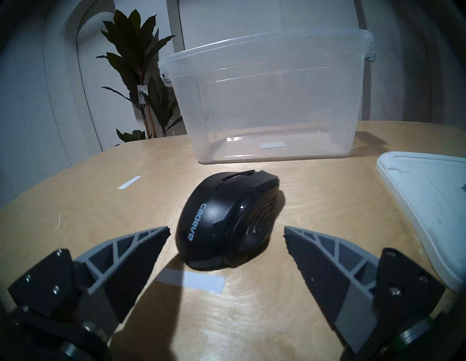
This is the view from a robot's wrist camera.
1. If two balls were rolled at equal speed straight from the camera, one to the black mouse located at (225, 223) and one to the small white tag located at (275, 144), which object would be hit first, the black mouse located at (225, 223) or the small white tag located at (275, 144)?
the black mouse
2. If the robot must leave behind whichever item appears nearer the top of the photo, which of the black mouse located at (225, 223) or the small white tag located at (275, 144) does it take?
the black mouse
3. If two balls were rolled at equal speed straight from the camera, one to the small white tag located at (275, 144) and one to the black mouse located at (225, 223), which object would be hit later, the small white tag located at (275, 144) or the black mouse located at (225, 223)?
the small white tag
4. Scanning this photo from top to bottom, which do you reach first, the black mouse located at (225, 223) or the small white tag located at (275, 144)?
the small white tag
